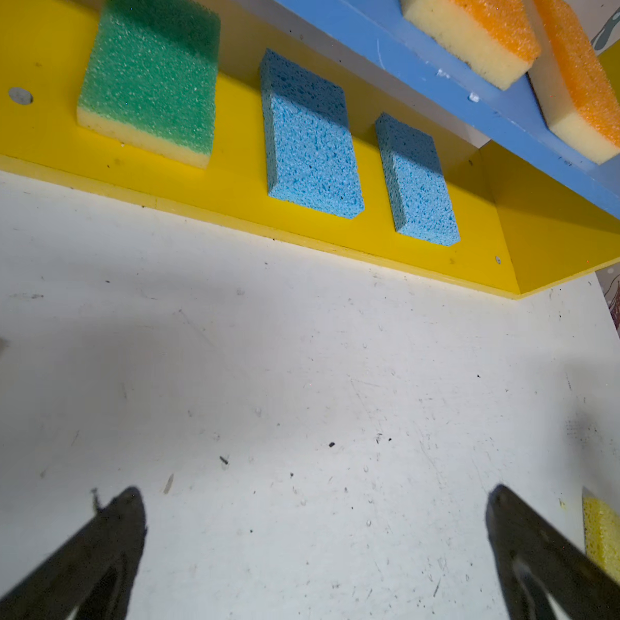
If the two objects switched spots, which would shift right in the camera's view, the green sponge at (149, 87) or the orange underside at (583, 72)? Answer: the green sponge
To bring the orange underside toward the orange sponge at (483, 31), should the gripper drag it leftward in the image? Answer: yes
From the camera's view, which side of the orange sponge at (483, 31) faces away from the green sponge at (149, 87), right or left, so a sideways reach there won't hit the green sponge at (149, 87)? Answer: right
